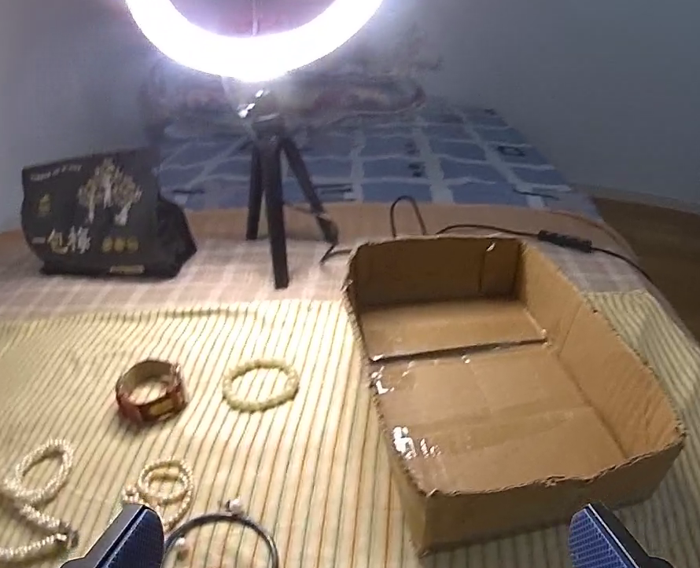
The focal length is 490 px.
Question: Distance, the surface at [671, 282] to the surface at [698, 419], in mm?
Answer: 1091 mm

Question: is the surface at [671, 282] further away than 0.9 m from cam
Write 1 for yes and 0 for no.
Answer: 1

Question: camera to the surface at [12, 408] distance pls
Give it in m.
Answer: 0.339 m

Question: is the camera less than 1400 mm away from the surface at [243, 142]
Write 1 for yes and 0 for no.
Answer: 1

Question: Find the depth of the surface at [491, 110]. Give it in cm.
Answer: 151.8 cm

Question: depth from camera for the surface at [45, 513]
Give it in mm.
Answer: 253 mm

